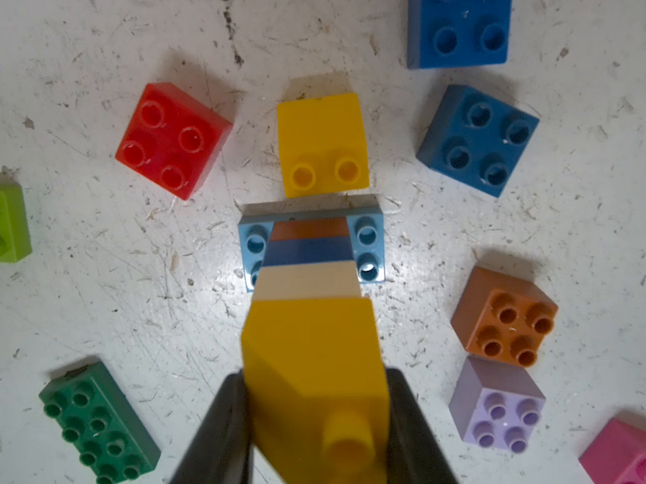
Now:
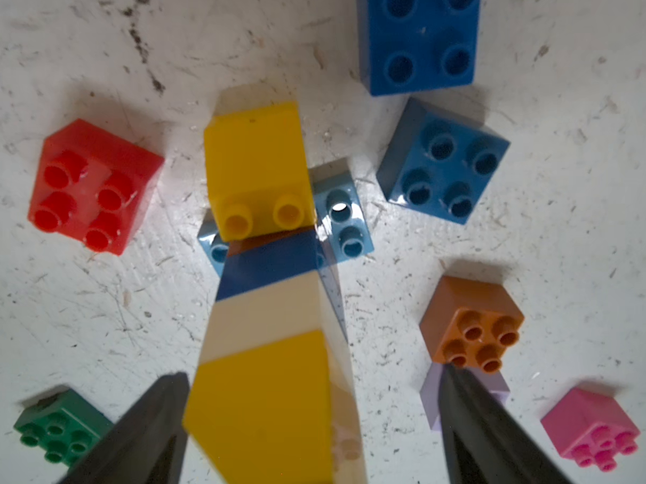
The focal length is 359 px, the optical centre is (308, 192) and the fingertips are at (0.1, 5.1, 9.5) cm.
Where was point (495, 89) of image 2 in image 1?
[523, 84]
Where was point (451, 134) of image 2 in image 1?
[488, 103]
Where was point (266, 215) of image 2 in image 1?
[328, 171]
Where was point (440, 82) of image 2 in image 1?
[479, 58]
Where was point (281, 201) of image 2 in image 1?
[342, 159]
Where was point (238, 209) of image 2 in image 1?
[304, 164]
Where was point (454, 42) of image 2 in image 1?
[491, 22]
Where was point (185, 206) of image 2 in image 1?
[243, 171]
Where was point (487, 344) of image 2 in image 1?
[521, 336]
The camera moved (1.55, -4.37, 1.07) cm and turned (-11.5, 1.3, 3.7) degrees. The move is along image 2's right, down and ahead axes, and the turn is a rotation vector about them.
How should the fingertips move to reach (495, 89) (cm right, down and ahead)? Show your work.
Match in image 1: (523, 84)
Lens distortion: small
Corrected for the turn = (523, 84) rotated by (11.5, -1.3, -3.7) degrees = (520, -14)
Disparity in y = -14 - 89 = -103 px
Pixels from centre = -14 - 192 = -206 px
Depth = (focal length · move down - pixels from centre · move ahead) / disparity = (359 · (-4.37) - (-206) · 1.07) / (-103) = (-1568.83 - (-220.42)) / (-103) = -1348.41 / (-103) = 13.1 cm
Right of the camera ≈ 6.8 cm
Down from the camera ≈ -3.5 cm
From the fingertips = (right, down, depth) - fingertips = (6.8, -3.5, 13.1) - (0.1, 5.1, 9.5) = (6.7, -8.6, 3.6) cm
Between the fingers? no
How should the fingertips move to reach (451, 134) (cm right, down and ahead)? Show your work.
Match in image 1: (488, 103)
Lens distortion: small
Corrected for the turn = (488, 103) rotated by (11.5, -1.3, -3.7) degrees = (482, 11)
Disparity in y = 11 - 134 = -123 px
Pixels from centre = 11 - 192 = -181 px
Depth = (focal length · move down - pixels from centre · move ahead) / disparity = (359 · (-4.37) - (-181) · 1.07) / (-123) = (-1568.83 - (-193.67)) / (-123) = -1375.16 / (-123) = 11.2 cm
Right of the camera = (x - centre x) · depth / focal length = (451 - 308) · 11.2 / 359 = 4.5 cm
Down from the camera = (y - centre y) · depth / focal length = (134 - 192) · 11.2 / 359 = -1.8 cm
From the fingertips = (right, down, depth) - fingertips = (4.5, -1.8, 11.2) - (0.1, 5.1, 9.5) = (4.4, -6.9, 1.7) cm
Between the fingers? no
